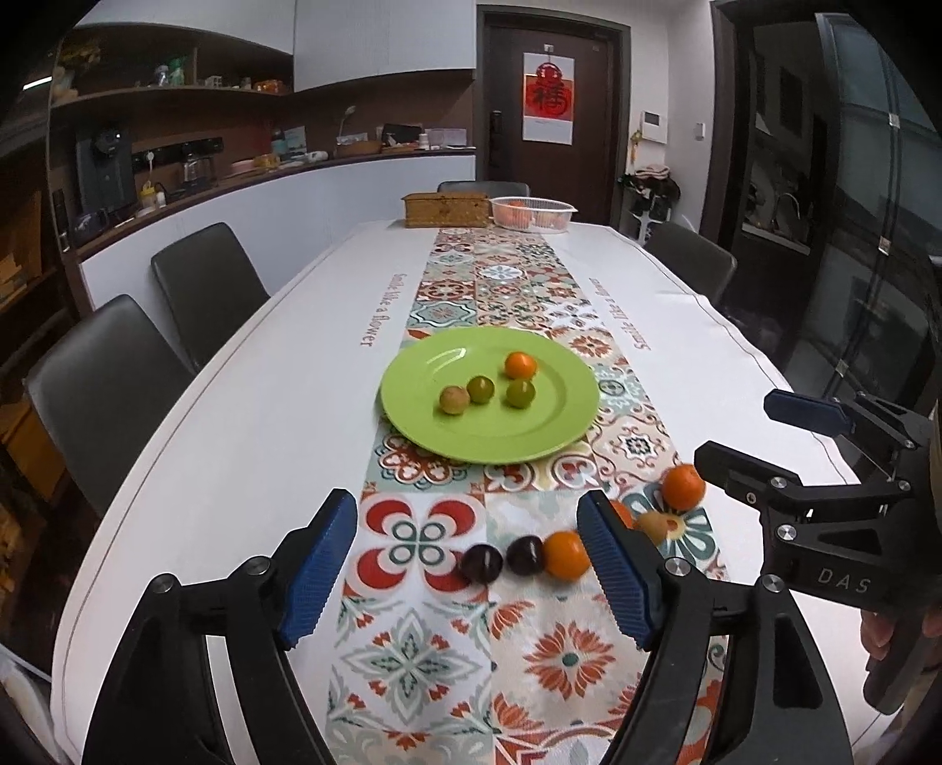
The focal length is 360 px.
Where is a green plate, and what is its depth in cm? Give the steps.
Location: (492, 434)
Edge pixels: (380, 391), (598, 399)
Span in the image = sqrt((598 - 380)**2 + (399 - 391)**2) = 218 px
Real span ~ 21.3 cm
Depth = focal length * real span / span in the image = 360 * 21.3 / 218 = 35.2 cm
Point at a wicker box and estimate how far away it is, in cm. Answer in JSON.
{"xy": [453, 208], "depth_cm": 96.1}
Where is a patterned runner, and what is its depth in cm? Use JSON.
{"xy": [515, 670], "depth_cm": 17.2}
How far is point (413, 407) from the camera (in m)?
0.341
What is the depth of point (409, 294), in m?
0.584
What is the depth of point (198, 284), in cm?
79.0
